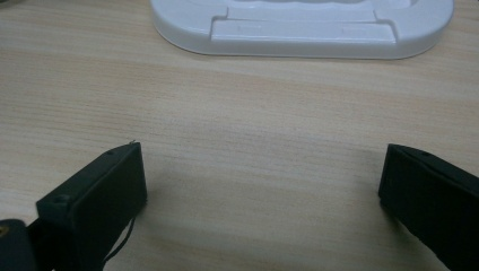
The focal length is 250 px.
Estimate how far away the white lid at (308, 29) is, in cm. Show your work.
True size: about 14.8 cm
Opposite edges: (157, 29), (442, 29)
Size in the image = 442 - 157 = 285 px
Distance from the camera = focal length * true size / size in the image = 250 * 14.8 / 285 = 13.0 cm
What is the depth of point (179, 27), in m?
0.12
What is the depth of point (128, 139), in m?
0.11
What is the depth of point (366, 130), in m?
0.11
